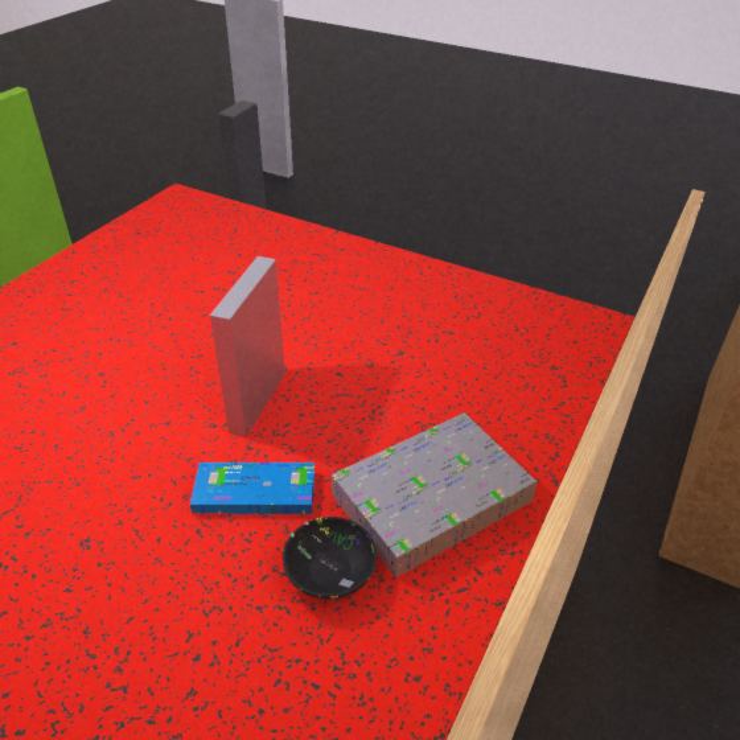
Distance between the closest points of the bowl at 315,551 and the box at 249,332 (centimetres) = 21.5 cm
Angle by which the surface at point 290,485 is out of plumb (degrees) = 90 degrees
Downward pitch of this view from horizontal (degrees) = 40 degrees
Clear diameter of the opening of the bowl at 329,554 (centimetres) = 11.3 cm
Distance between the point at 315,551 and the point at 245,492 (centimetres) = 13.5 cm
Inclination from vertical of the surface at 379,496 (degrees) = 90 degrees
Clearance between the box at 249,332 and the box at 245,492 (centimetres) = 7.0 cm
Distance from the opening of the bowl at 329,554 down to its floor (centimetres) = 3.2 cm
